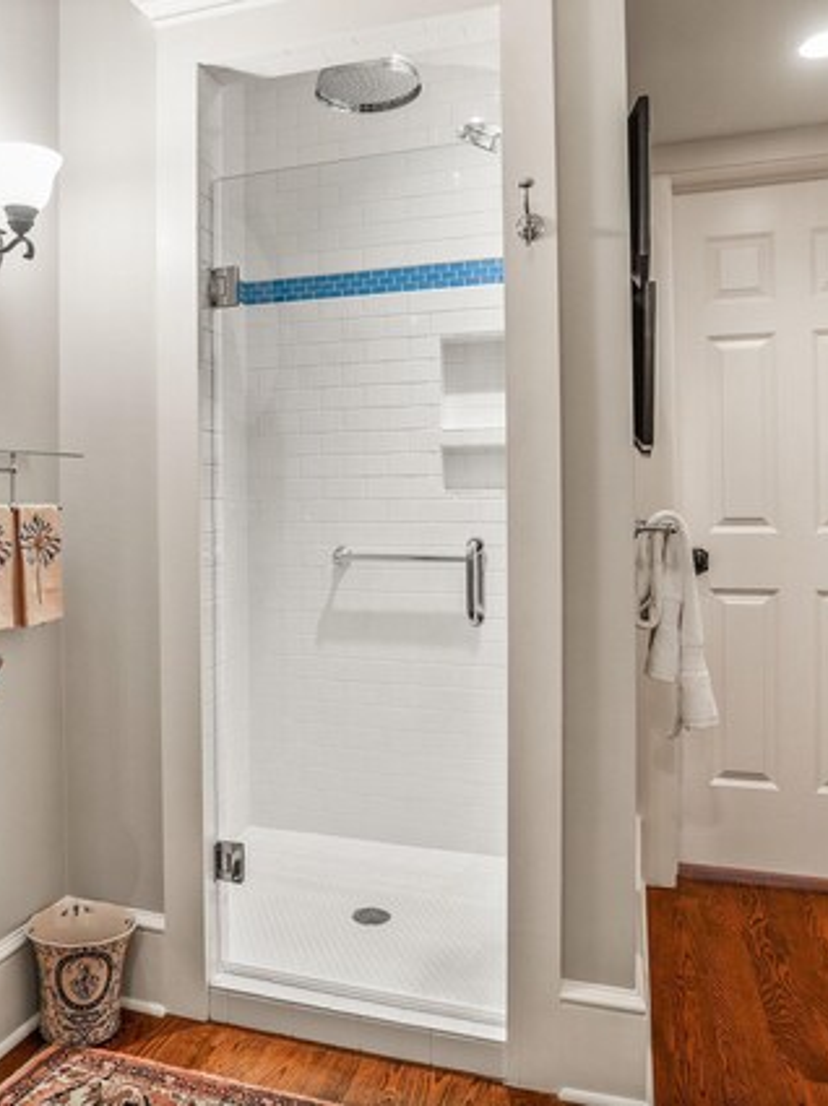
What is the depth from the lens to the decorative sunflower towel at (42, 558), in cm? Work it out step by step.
Edges: (38, 503), (43, 624)
Actual span parallel to the image plane ≈ 26.4 cm
Span in the image = √((43 − 38)² + (624 − 503)²) = 121 px
Focal length ≈ 950 px
Depth = focal length × actual span ÷ span in the image = 950 × 26.4 ÷ 121 = 207.3 cm
